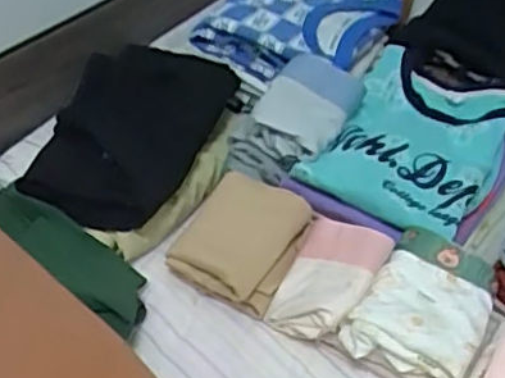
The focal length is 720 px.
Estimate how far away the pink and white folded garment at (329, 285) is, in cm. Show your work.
Opposite edges: (359, 226), (299, 339)
Actual size: about 10.2 cm
Size in pixels = sqrt((359 - 299)^2 + (339 - 226)^2) = 128 px
Distance from the camera = focal length * actual size / size in pixels = 720 * 10.2 / 128 = 57.4 cm
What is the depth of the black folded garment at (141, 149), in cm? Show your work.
Opposite edges: (185, 54), (81, 226)
Actual size: about 19.2 cm
Size in pixels = sqrt((185 - 81)^2 + (226 - 54)^2) = 201 px
Distance from the camera = focal length * actual size / size in pixels = 720 * 19.2 / 201 = 68.8 cm
